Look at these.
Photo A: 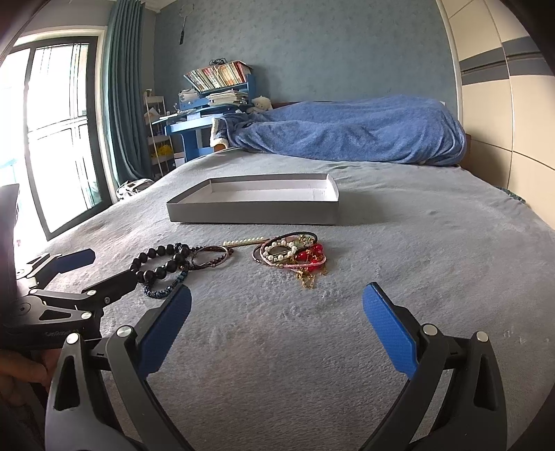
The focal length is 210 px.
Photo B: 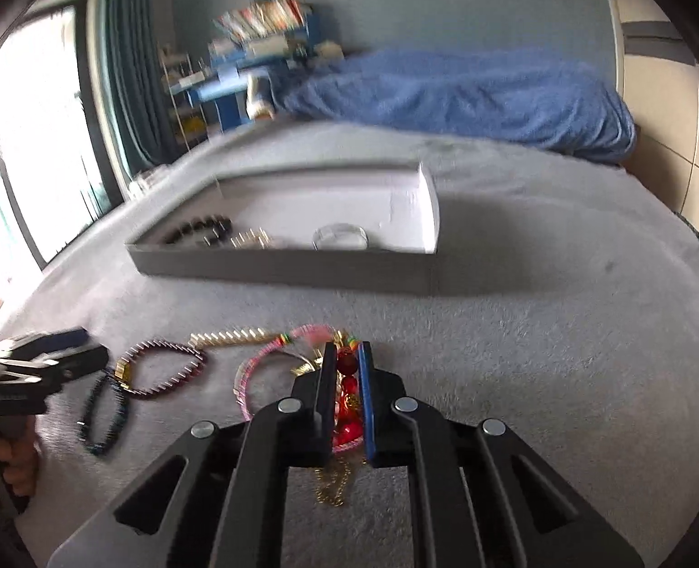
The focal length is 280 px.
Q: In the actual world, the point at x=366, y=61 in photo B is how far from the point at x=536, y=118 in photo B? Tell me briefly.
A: Somewhere around 74.0 cm.
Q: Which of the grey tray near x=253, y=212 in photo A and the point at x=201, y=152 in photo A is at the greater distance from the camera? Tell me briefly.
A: Farther: the point at x=201, y=152 in photo A
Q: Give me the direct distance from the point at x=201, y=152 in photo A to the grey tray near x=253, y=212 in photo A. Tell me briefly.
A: Approximately 195.0 cm.
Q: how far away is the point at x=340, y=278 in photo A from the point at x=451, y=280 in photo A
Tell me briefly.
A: ~13.3 cm
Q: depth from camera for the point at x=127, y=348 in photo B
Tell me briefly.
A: Around 16.4 cm.
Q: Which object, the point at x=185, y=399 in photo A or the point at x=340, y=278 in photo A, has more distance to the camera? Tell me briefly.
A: That would be the point at x=340, y=278 in photo A.
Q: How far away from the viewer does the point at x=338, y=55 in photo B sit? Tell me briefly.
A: The point at x=338, y=55 in photo B sits about 120.3 cm away.
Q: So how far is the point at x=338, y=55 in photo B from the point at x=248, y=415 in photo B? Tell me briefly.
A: I'd say 174.6 cm.
